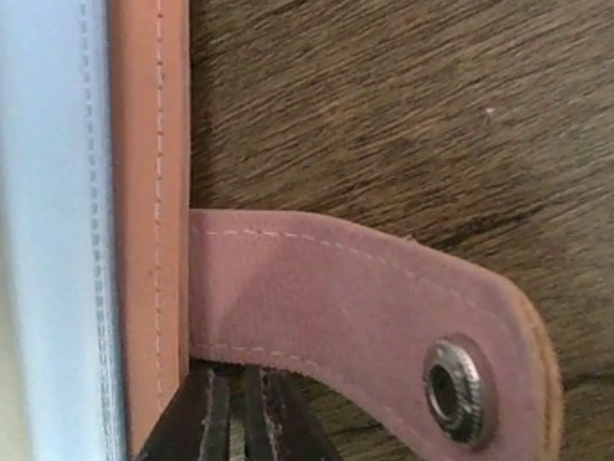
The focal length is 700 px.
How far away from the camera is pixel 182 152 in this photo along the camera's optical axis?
90mm

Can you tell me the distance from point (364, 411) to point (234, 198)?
0.034 metres

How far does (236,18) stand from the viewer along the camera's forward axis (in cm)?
9.0

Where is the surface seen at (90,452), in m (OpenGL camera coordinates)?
(-0.030, -0.031, -0.098)

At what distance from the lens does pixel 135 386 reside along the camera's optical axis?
9.6 cm

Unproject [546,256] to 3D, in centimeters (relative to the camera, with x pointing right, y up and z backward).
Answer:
(2.9, -0.3, -9.2)

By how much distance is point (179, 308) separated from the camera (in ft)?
0.305

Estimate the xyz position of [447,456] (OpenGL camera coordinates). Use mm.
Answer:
(15, -24, -79)

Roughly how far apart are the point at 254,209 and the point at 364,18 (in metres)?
0.029

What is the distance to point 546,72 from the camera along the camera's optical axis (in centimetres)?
8.7

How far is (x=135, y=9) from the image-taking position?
8.6 centimetres

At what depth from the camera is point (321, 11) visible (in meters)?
0.089

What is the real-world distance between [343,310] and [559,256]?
0.091 ft

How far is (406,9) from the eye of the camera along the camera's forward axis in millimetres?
87

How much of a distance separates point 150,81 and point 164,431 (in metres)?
0.042

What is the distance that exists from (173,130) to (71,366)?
35 mm

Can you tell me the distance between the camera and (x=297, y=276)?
0.304ft
